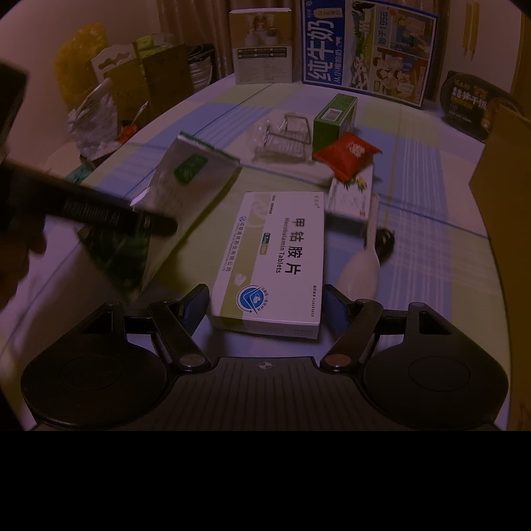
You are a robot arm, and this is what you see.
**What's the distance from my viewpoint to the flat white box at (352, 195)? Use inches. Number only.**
8.2

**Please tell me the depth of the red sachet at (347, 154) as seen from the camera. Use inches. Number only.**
8.6

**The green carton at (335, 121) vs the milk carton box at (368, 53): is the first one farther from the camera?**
no

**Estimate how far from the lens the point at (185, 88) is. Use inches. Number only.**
43.6

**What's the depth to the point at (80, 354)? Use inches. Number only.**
1.9

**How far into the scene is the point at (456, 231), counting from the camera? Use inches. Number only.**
8.0

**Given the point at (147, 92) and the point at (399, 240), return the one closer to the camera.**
point at (399, 240)

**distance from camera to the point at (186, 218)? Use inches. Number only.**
8.3

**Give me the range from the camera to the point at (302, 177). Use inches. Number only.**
10.5

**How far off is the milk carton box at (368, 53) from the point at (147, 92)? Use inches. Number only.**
35.1

